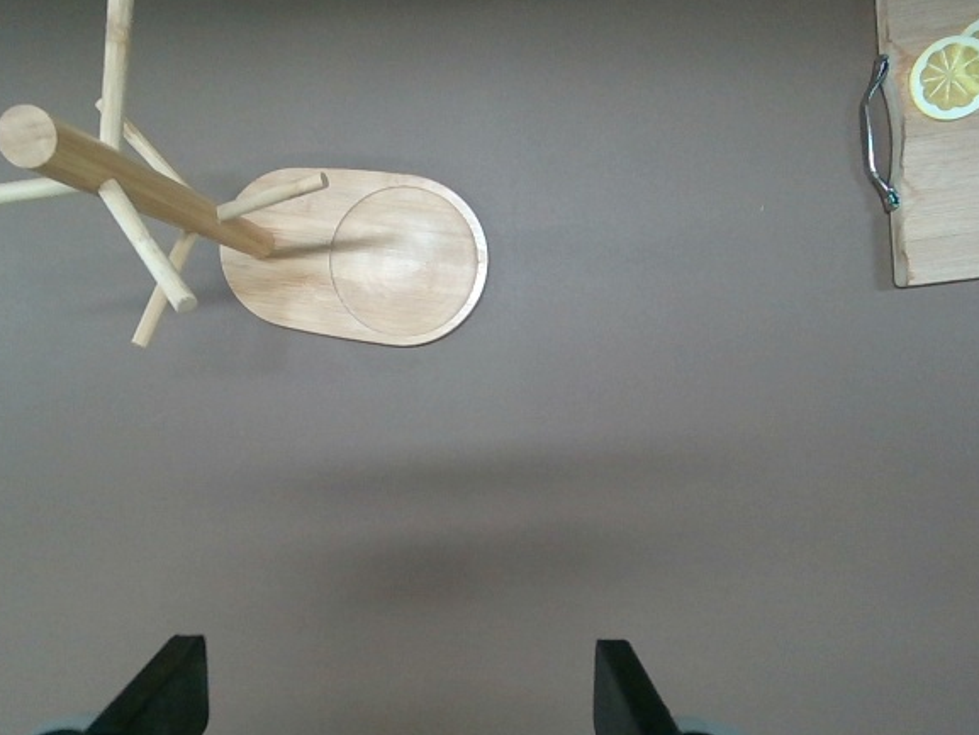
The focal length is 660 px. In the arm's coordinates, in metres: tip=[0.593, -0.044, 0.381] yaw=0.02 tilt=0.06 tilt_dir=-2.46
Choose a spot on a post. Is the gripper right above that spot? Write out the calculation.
Post: pixel (41, 145)
Spot straight below the gripper: (454, 420)
Offset right in the picture: about -0.153 m
Offset up in the picture: about 0.154 m
Picture right, in the arm's axes = (cos(yaw), sin(yaw)) = (cos(0.02), sin(0.02)) = (1.000, 0.020)
Picture up, in the arm's axes = (-sin(yaw), cos(yaw)) = (-0.020, 1.000)
Move = offset right * picture right + offset up * picture up = -0.153 * (1.000, 0.020) + 0.154 * (-0.020, 1.000) = (-0.156, 0.151) m
New position = tip + move = (0.593, -0.044) + (-0.156, 0.151) = (0.437, 0.107) m
Length of the move = sqrt((-0.156)^2 + 0.151^2) = 0.217 m
Lined up (within 0.02 m)? 0.217 >= 0.02, so no
